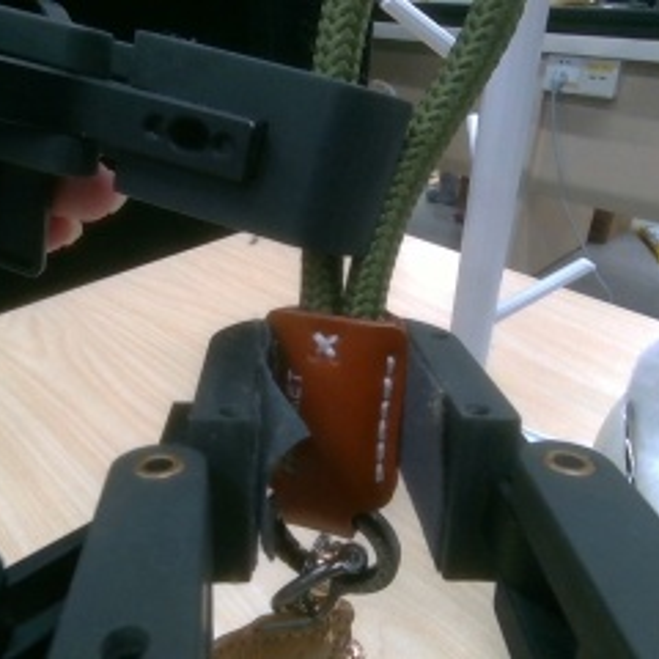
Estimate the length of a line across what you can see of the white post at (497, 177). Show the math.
True span ≈ 1.9 cm
Endpoints: (473, 173), (519, 182)
Apparent span = √((519 − 473)² + (182 − 173)²) = 47 px
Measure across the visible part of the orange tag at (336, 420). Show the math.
True span ≈ 3.3 cm
Endpoints: (336, 317), (336, 534)
Apparent span = 534 − 317 = 217 px
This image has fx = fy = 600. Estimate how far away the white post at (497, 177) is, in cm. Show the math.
Distance = focal length × true span / apparent span = 600 × 1.9 / 47 = 24.3 cm
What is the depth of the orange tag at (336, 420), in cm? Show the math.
Distance = focal length × true span / apparent span = 600 × 3.3 / 217 = 9.1 cm
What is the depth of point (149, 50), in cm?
8.3
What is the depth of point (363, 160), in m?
0.08
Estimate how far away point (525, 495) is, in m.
0.07
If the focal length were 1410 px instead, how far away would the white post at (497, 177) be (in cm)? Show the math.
Distance = focal length × true span / apparent span = 1410 × 1.9 / 47 = 57.0 cm
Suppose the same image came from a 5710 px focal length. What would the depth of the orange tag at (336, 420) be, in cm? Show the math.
Distance = focal length × true span / apparent span = 5710 × 3.3 / 217 = 86.8 cm
